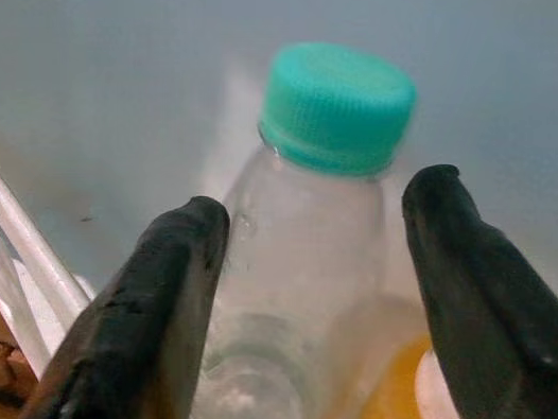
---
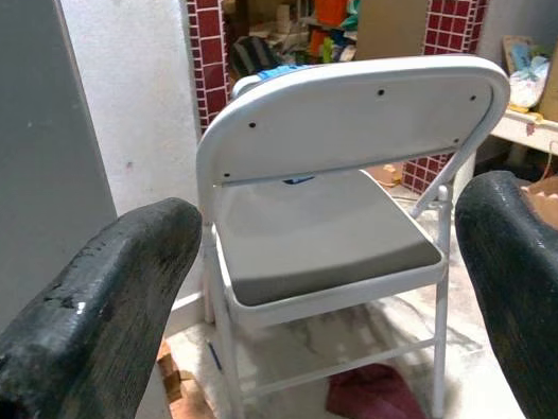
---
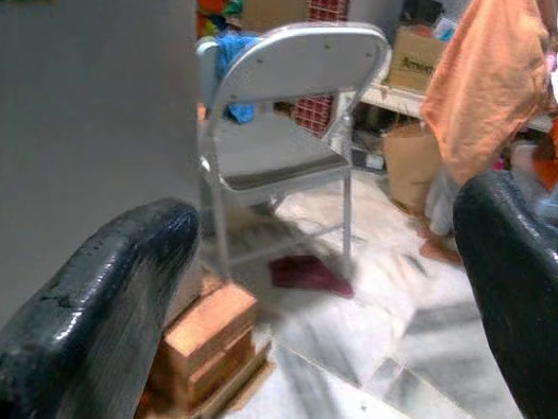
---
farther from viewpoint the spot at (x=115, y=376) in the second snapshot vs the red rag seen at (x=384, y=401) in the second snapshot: the red rag seen at (x=384, y=401) in the second snapshot
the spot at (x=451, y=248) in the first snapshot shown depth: 8 cm
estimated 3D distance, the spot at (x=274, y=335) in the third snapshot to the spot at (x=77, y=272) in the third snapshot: 110 cm
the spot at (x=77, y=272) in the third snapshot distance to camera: 7 cm
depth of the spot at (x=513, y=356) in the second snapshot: 8 cm
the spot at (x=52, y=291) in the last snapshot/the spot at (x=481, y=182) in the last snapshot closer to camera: the spot at (x=52, y=291) in the last snapshot
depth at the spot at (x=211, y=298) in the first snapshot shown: 9 cm
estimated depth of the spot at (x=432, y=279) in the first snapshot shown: 8 cm
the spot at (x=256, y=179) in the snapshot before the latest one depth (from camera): 59 cm
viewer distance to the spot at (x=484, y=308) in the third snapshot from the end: 6 cm
